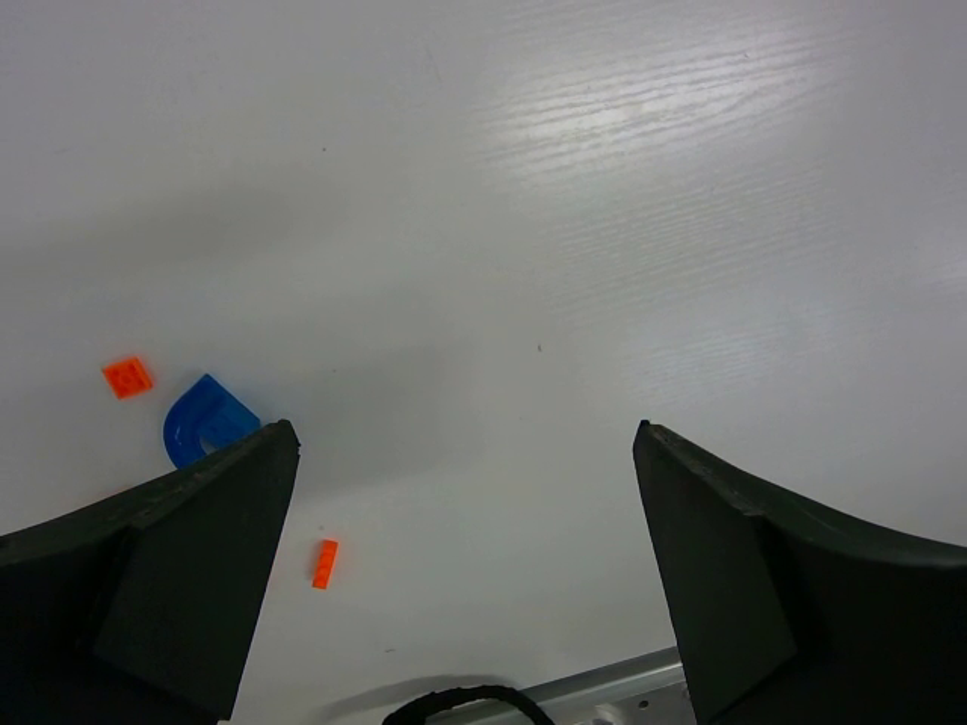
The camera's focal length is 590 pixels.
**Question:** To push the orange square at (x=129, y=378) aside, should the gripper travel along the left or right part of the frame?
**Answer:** Left

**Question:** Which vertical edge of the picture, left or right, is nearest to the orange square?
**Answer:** Left

